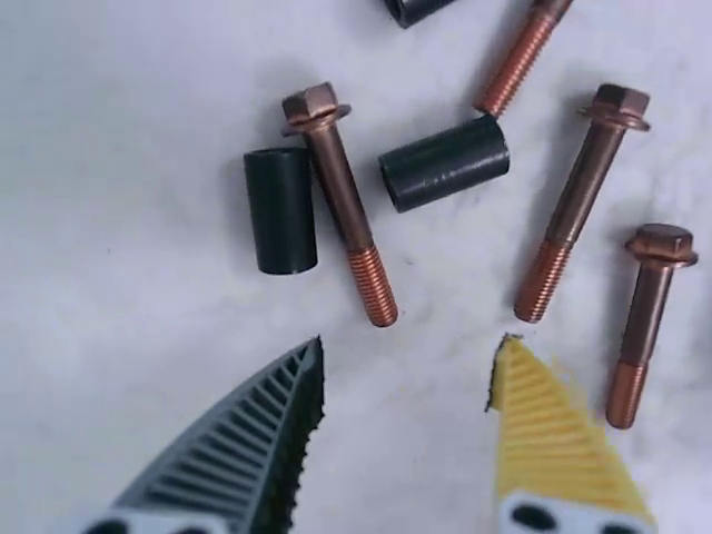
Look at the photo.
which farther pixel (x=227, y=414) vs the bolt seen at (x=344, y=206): The bolt seen at (x=344, y=206).
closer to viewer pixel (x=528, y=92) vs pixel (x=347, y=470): Pixel (x=528, y=92).
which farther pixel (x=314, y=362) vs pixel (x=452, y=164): Pixel (x=452, y=164).
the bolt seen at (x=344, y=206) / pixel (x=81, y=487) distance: 13 centimetres.
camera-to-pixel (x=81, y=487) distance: 17 centimetres.
